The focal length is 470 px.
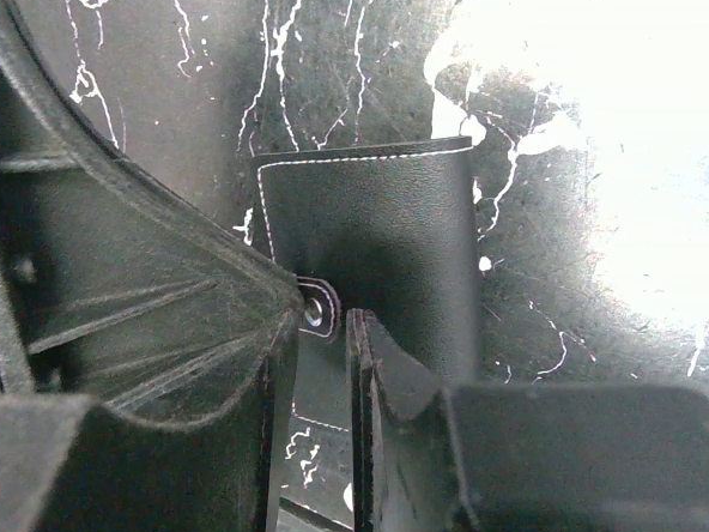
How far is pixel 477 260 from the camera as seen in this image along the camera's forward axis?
151 millimetres

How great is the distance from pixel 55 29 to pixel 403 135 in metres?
0.149

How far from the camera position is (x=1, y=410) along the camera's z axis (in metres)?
0.032

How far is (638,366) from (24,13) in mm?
266

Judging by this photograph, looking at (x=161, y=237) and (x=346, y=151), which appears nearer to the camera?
(x=161, y=237)

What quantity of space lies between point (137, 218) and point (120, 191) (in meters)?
0.011

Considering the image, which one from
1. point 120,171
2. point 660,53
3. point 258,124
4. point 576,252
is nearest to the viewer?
point 120,171

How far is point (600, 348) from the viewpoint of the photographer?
15.5cm

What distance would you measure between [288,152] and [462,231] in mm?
62

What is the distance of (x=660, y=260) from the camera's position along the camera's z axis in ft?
0.461

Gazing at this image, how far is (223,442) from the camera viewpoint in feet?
0.171

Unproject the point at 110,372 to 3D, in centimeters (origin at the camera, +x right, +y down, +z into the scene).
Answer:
(-6.4, 2.8, 12.3)

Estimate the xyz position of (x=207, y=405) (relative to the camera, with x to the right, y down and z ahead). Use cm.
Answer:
(-2.3, 2.2, 7.2)

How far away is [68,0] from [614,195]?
0.208m

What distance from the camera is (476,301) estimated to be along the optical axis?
6.16 inches

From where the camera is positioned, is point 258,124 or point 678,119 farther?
point 258,124

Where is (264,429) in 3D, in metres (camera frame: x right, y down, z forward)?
(-0.016, 0.028, 0.081)

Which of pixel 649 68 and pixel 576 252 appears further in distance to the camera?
pixel 576 252

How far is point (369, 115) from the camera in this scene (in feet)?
0.508

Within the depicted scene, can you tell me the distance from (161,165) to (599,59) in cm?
15.8

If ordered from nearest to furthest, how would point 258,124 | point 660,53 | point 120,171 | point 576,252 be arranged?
point 120,171 < point 660,53 < point 576,252 < point 258,124

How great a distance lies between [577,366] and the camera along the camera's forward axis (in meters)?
0.159

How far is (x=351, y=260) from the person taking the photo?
0.492 ft
